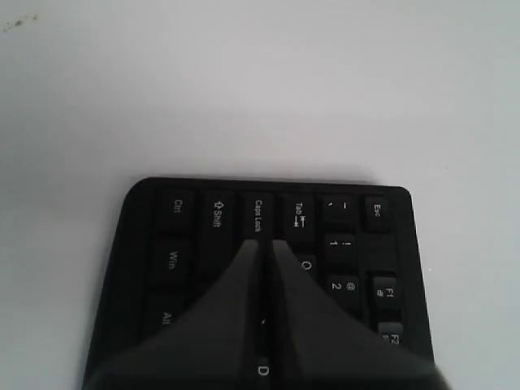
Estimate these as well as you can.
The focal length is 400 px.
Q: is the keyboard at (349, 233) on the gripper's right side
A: Yes
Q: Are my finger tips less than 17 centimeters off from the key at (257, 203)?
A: Yes
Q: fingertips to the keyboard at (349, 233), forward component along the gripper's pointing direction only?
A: 6.4 centimeters
